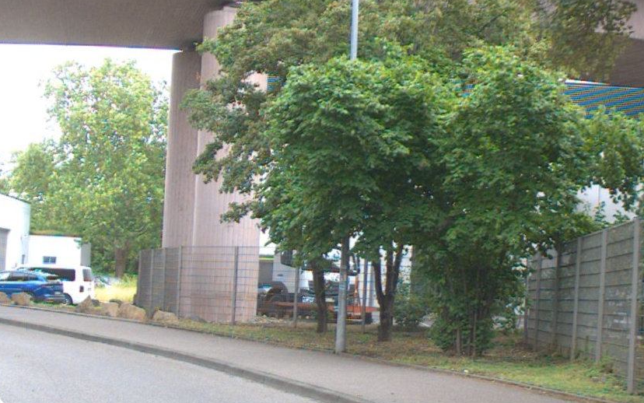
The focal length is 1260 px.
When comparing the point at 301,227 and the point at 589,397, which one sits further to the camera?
the point at 301,227

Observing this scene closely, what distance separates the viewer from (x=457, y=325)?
23322 mm

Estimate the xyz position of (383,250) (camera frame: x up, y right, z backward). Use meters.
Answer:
(-0.82, 1.08, -21.91)

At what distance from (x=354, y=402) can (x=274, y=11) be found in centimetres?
1369

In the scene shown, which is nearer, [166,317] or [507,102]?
[507,102]

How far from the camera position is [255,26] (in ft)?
86.6

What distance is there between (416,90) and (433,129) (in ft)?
2.73

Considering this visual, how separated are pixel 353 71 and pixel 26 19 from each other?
66.2 feet

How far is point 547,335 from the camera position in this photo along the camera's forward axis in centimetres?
2490

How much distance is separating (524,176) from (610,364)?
4070 millimetres

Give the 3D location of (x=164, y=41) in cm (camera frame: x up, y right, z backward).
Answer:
(503, -523, -4221)

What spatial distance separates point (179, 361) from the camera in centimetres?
2204

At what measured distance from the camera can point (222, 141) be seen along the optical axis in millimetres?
30185

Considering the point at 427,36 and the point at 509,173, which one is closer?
the point at 509,173

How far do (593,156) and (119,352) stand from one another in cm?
960

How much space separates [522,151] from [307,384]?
6256 mm

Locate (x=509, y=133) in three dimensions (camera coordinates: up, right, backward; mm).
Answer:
(1065, 3087, -20761)

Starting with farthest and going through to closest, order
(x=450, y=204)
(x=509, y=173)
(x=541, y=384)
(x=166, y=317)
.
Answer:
(x=166, y=317)
(x=450, y=204)
(x=509, y=173)
(x=541, y=384)

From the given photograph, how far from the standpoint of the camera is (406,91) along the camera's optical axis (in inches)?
818

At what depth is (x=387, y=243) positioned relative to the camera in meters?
21.8

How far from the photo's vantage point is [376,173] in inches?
858

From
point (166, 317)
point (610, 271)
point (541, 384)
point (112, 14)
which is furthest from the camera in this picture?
point (112, 14)

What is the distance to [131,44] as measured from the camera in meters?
42.6
